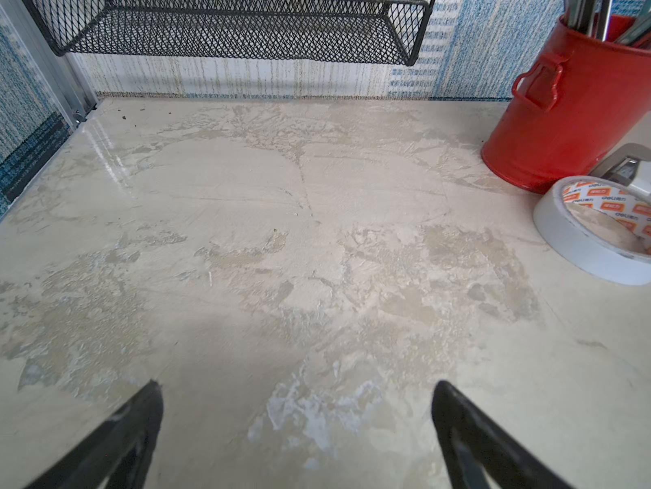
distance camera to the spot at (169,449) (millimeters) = 136
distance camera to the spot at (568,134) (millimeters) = 252
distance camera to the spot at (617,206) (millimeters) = 273
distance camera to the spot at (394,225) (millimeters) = 246
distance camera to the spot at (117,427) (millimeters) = 67
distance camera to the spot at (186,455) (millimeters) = 136
